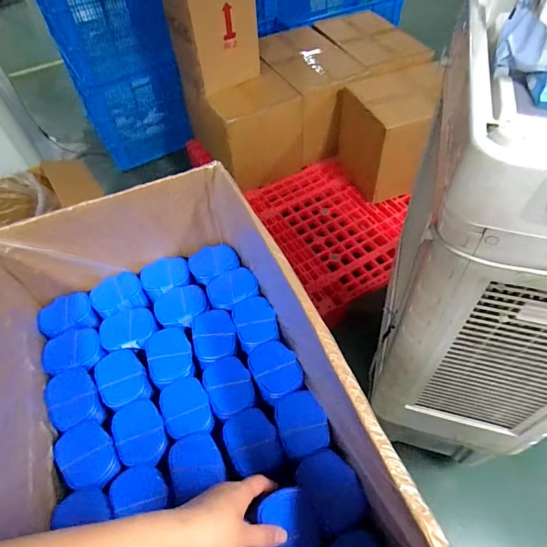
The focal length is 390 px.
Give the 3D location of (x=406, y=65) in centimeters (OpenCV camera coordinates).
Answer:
(55.4, -86.8, 164.4)

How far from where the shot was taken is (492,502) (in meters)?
1.15

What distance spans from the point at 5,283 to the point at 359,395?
1.626 feet

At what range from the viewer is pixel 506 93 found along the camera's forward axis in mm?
546

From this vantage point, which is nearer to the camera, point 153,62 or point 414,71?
point 414,71

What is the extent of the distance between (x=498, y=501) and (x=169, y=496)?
109.8 cm

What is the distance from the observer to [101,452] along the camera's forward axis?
1.664 ft

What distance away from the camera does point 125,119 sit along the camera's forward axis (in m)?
2.06

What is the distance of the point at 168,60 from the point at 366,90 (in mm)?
1036

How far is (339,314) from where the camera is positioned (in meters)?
1.38

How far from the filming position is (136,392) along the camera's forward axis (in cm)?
55.1

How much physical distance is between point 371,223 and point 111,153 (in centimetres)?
147.7

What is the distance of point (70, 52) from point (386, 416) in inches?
78.95

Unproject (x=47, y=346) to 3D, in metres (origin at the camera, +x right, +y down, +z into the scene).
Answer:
(-0.337, 0.109, 0.588)

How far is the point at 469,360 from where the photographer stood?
0.70 meters

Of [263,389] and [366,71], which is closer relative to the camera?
[263,389]

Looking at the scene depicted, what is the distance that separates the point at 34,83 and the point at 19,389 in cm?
209.5

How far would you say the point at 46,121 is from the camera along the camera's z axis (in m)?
2.09

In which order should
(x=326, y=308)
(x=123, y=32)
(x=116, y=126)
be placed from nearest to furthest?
(x=326, y=308) → (x=123, y=32) → (x=116, y=126)

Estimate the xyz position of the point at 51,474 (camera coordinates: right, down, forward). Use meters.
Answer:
(-0.275, 0.249, 0.488)

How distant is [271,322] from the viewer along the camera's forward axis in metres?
0.60

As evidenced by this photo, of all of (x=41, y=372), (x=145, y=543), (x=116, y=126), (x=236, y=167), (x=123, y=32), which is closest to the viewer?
(x=145, y=543)

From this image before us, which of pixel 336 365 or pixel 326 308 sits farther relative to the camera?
pixel 326 308
